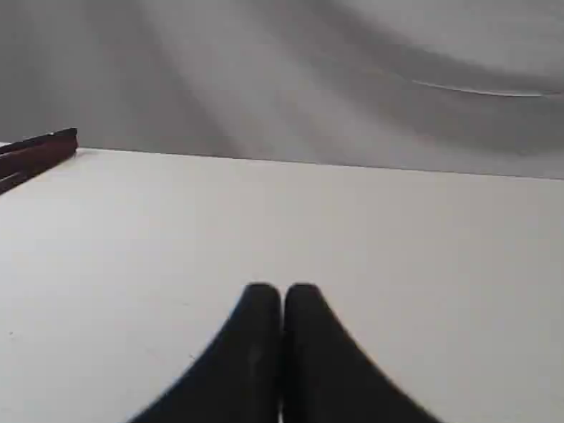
range to the spot at pixel 455,358 (feet) = 1.4
viewer distance to the spot at pixel 381,348 (feet) = 1.4
distance from the spot at pixel 242,51 to the spot at pixel 455,358 (feet) = 3.3
